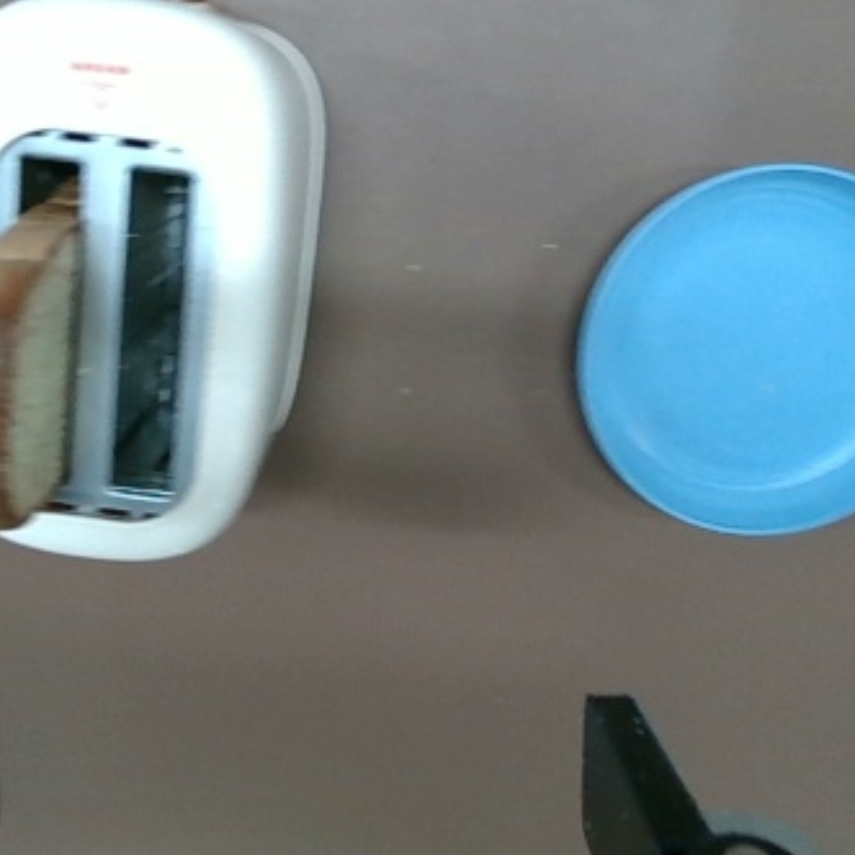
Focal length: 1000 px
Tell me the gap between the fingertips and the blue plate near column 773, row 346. 44.1 cm
